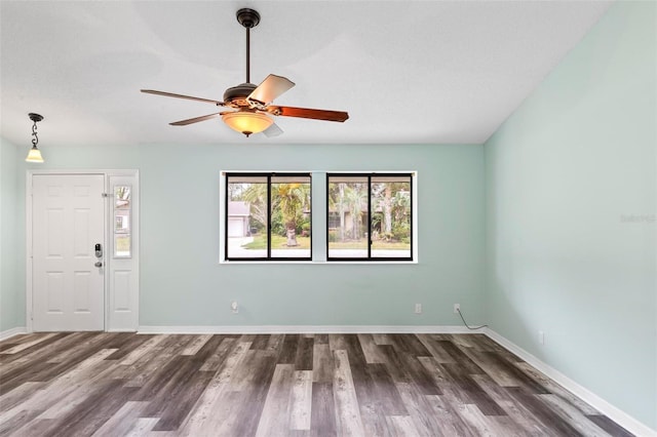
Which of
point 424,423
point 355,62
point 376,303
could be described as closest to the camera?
point 424,423

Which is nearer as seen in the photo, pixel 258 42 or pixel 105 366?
pixel 258 42

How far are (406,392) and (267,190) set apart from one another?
295 centimetres

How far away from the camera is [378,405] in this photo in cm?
246

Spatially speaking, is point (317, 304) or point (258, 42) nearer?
point (258, 42)

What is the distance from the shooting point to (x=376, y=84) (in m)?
3.06

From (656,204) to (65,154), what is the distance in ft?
19.8

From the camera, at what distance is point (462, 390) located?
106 inches

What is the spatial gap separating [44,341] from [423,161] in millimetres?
5275

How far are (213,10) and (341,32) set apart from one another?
93cm

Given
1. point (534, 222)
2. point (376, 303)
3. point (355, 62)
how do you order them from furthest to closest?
point (376, 303), point (534, 222), point (355, 62)

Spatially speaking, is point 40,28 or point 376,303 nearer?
point 40,28

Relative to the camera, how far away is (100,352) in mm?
3551

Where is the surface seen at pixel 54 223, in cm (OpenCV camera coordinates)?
(-364, 6, 425)

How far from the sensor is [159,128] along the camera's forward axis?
385 cm

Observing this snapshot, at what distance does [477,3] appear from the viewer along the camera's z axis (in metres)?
2.24

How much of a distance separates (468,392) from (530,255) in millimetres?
1559

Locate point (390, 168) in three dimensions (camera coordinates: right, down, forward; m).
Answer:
(0.83, -0.67, 4.29)

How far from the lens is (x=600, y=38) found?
94.7 inches

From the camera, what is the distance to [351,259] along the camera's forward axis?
4.40m

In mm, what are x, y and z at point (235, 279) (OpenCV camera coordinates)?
(-1230, 809, 4230)

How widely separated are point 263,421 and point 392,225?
9.56ft

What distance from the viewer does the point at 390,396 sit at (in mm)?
2596
